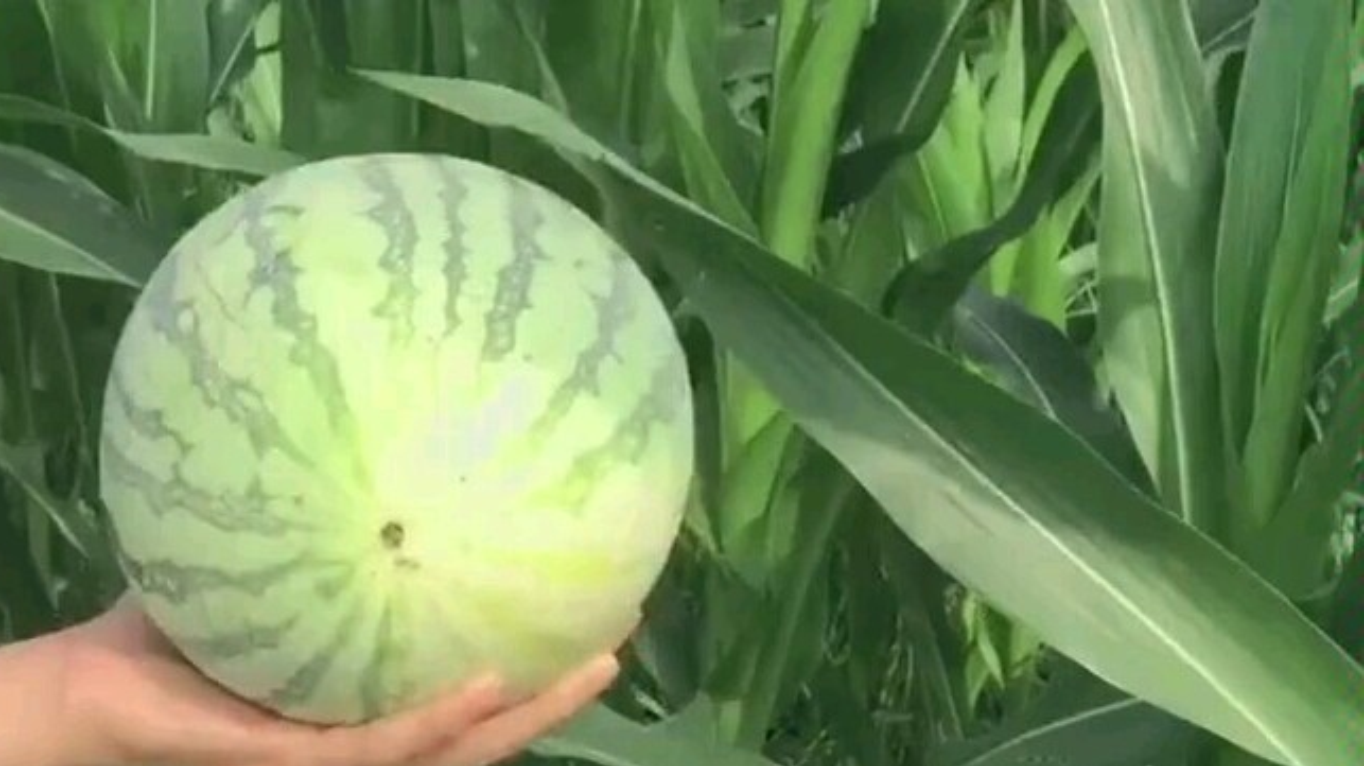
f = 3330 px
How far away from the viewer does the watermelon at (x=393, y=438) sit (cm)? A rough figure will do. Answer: 105 centimeters
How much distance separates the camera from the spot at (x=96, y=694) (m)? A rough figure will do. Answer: 1.20 meters
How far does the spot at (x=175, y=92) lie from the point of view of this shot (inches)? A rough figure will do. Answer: 62 inches
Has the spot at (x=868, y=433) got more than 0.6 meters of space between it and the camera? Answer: yes
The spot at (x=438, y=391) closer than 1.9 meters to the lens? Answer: yes
